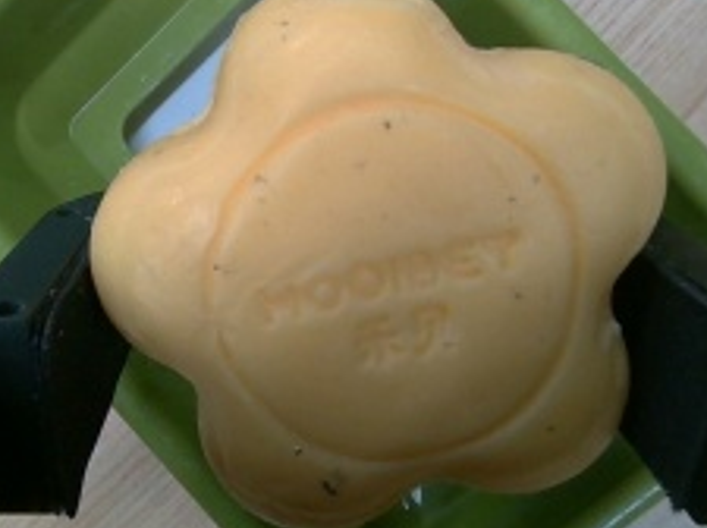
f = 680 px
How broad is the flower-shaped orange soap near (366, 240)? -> About 5.5 cm
